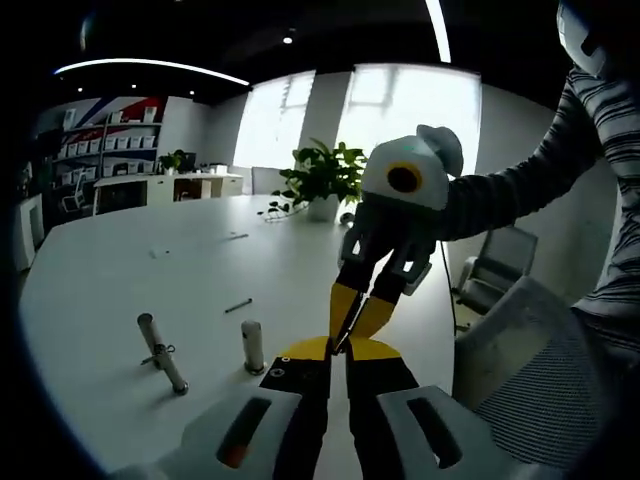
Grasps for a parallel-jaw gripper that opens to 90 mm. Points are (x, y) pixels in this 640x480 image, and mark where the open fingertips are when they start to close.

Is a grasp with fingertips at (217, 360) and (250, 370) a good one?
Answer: No

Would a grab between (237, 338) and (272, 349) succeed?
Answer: Yes

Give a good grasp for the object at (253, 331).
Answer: [[233, 347], [272, 347]]

